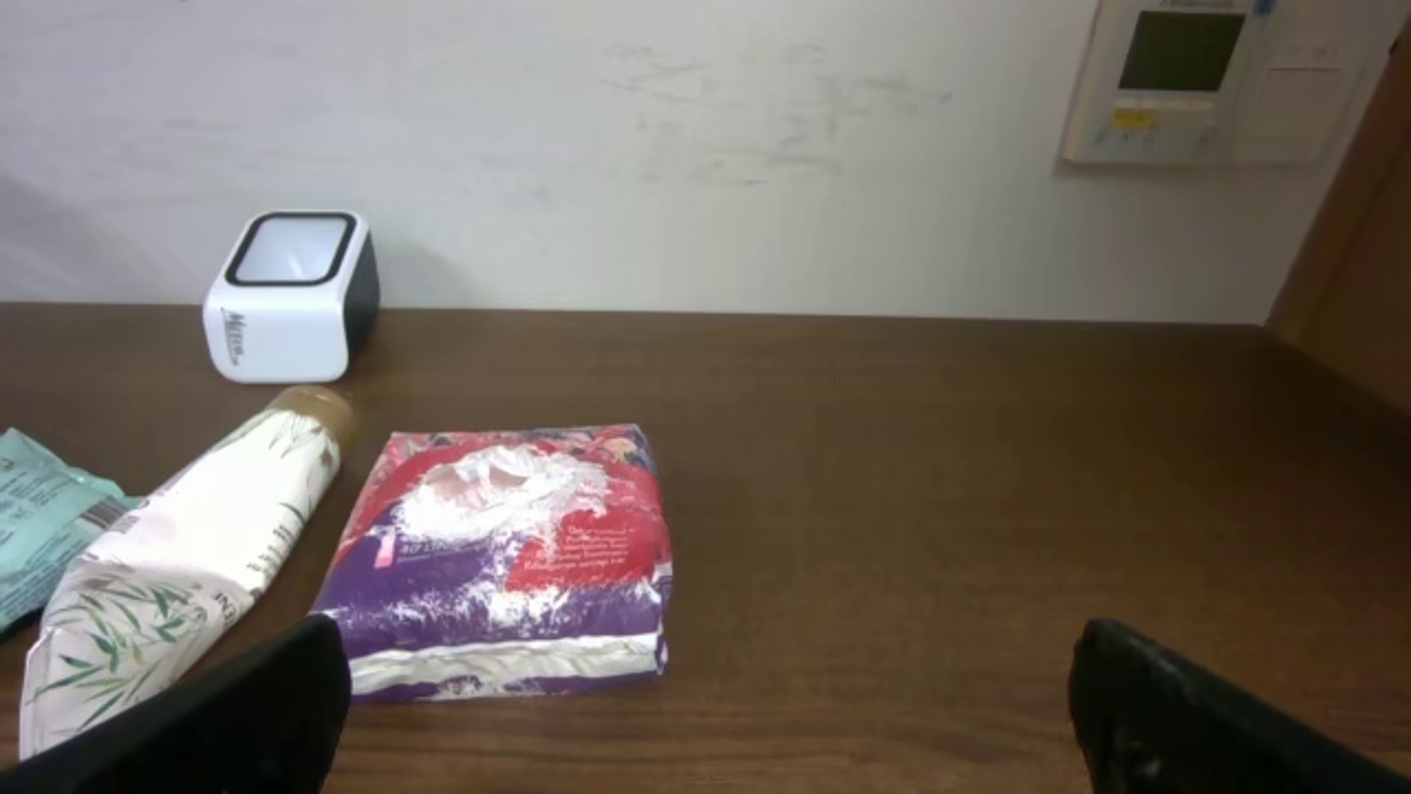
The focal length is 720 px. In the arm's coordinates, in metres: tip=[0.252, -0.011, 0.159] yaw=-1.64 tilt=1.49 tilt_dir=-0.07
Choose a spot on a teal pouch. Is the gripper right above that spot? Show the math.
Teal pouch: at (60, 503)
Going straight down, the gripper lands: below the image
Error right in the image ≈ -0.282 m
Error up in the image ≈ 0.183 m
Image right, in the arm's axes = (cos(yaw), sin(yaw)) = (cos(-1.64), sin(-1.64)) = (-0.069, -0.998)
Image up, in the arm's axes = (-sin(yaw), cos(yaw)) = (0.998, -0.069)
Move = error right · image right + error up · image up = -0.282 · (-0.069, -0.998) + 0.183 · (0.998, -0.069) = (0.202, 0.269) m
New position = tip + move = (0.252, -0.011) + (0.202, 0.269) = (0.454, 0.258) m
Length of the move = √(0.202² + 0.269²) = 0.336 m
Lined up (within 0.02 m)? 0.336 ≥ 0.02, so no
